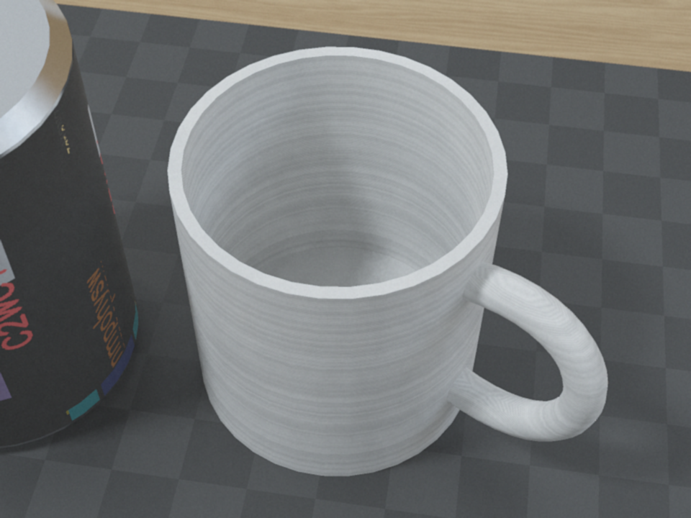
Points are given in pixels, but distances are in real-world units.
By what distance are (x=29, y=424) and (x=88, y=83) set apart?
142 mm

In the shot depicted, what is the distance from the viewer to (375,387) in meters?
0.26

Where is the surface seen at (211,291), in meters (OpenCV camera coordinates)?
(-0.030, 0.007, 0.250)

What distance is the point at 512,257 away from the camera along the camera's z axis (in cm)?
34.1

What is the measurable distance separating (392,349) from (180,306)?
98 mm

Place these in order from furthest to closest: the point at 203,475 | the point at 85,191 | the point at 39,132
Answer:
the point at 203,475, the point at 85,191, the point at 39,132

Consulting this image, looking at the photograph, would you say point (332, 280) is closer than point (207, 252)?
No

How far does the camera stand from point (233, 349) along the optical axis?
0.26 m

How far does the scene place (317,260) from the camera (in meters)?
0.33

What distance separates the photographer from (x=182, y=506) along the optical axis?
11.41 inches

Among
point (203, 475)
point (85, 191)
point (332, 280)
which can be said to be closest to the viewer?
point (85, 191)

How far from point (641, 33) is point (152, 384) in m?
1.18

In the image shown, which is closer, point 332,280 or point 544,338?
point 544,338

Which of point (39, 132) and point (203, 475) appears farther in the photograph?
point (203, 475)

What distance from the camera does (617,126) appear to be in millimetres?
375

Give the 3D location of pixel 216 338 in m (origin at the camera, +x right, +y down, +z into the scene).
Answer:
(-0.031, 0.019, 0.267)

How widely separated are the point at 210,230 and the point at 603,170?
0.458ft

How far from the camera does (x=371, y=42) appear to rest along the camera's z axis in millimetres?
400

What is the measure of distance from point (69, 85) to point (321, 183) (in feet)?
0.31

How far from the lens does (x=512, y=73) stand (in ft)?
1.28

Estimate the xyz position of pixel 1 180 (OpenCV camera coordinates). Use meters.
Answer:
(-0.070, -0.016, 0.226)

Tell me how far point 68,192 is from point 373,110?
85 millimetres

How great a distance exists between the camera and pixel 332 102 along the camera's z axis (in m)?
0.29
